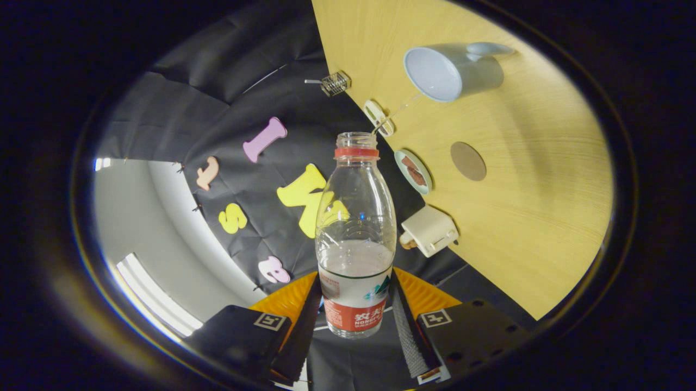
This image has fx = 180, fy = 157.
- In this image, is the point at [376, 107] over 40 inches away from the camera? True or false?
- False.
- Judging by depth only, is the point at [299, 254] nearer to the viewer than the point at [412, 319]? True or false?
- False.
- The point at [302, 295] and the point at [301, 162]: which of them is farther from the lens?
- The point at [301, 162].
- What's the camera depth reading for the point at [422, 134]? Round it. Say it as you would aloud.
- Seventeen inches.
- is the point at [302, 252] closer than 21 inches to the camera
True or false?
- False.
